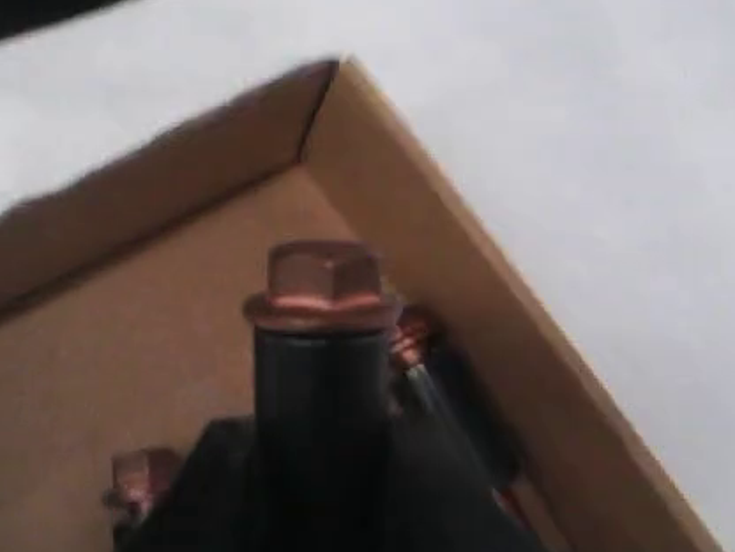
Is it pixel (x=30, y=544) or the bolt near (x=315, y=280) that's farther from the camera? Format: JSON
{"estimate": "pixel (x=30, y=544)"}

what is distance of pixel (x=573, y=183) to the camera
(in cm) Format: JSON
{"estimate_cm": 31.6}

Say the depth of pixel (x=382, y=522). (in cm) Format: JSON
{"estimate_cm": 10.9}

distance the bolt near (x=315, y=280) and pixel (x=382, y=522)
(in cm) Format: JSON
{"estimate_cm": 3.2}

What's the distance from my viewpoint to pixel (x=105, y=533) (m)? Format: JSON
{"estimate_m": 0.234}

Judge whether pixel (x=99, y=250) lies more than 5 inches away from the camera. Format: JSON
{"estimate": true}

